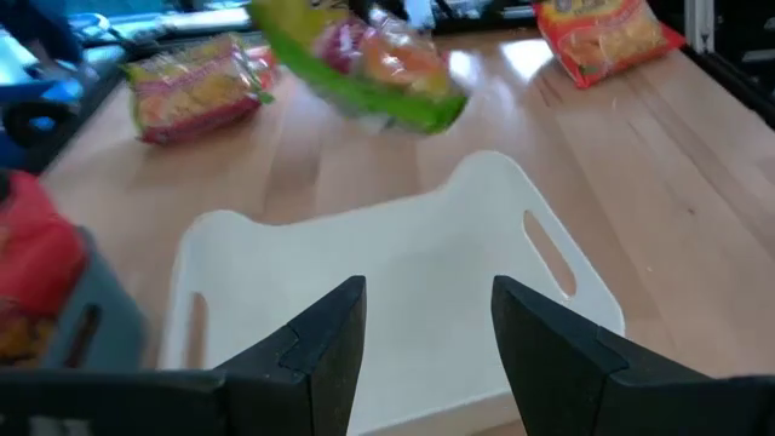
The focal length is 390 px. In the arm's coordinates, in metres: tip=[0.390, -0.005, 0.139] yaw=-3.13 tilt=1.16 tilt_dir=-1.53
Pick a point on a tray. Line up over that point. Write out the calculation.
Tray: at (400, 285)
Spot straight below the gripper: below the image
Error right in the image: about -0.013 m
Error up in the image: about 0.105 m
Image right, in the arm's axes = (cos(yaw), sin(yaw)) = (cos(-3.13), sin(-3.13)) = (-1.000, -0.012)
Image up, in the arm's axes = (-sin(yaw), cos(yaw)) = (0.012, -1.000)
Move = error right * image right + error up * image up = -0.013 * (-1.000, -0.012) + 0.105 * (0.012, -1.000) = (0.014, -0.105) m
Target = tip + move = (0.390, -0.005) + (0.014, -0.105) = (0.404, -0.110) m
Length of the move = sqrt(0.014^2 + (-0.105)^2) = 0.106 m
Lined up before moving (within 0.02 m)? 0.106 >= 0.02, so no
